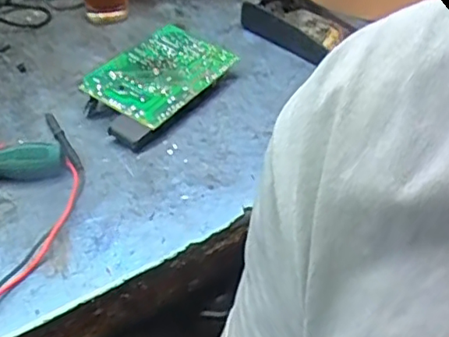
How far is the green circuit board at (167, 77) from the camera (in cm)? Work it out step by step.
Endpoints: (122, 138), (230, 51)
Real size ≈ 14.4 cm
Size in pixels = √((230 − 122)² + (138 − 51)²) = 139 px
Focal length ≈ 580 px
Distance from the camera = focal length × real size ÷ size in pixels = 580 × 14.4 ÷ 139 = 60.1 cm
